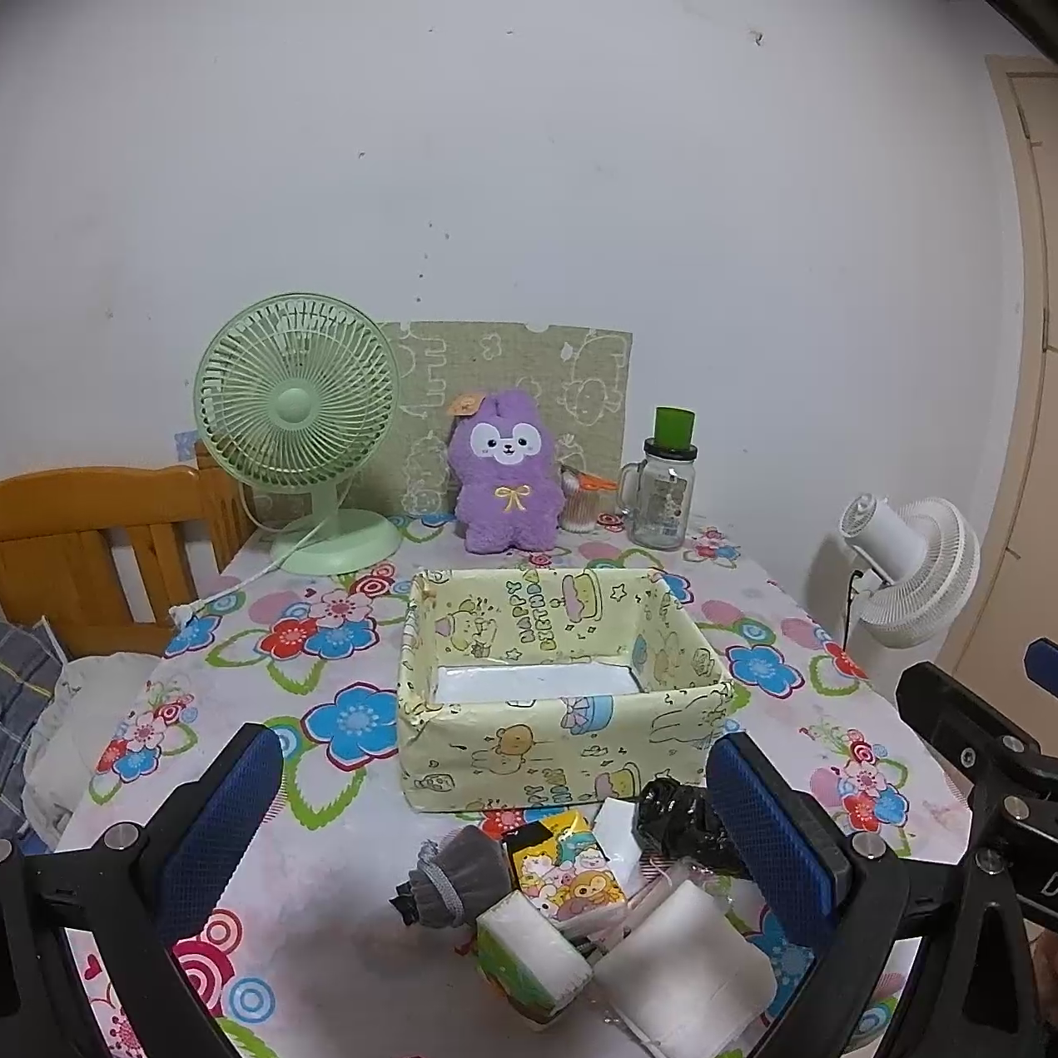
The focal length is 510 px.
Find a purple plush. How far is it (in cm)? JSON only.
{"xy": [507, 475], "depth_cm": 62.0}
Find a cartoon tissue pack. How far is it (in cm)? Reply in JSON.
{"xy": [565, 866], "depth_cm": 23.9}
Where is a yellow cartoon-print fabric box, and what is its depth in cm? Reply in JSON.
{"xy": [561, 750], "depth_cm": 27.1}
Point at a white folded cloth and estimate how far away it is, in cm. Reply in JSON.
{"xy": [686, 975], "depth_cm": 16.8}
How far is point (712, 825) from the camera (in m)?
0.25
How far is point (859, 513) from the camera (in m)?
0.69
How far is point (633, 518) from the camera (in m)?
0.67
